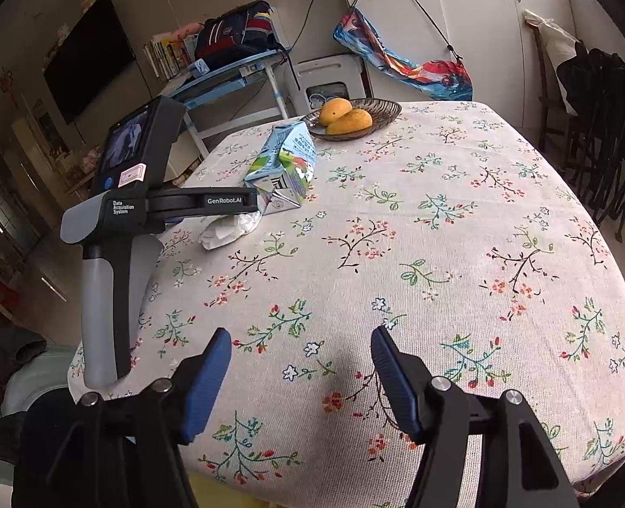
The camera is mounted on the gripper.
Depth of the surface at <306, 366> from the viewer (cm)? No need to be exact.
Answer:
13
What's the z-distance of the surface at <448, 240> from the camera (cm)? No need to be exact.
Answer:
17
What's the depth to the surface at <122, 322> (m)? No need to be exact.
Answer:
0.15
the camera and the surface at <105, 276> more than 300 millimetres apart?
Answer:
No
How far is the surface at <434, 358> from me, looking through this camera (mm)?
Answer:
117
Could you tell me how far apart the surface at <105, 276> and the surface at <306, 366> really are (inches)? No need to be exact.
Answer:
6
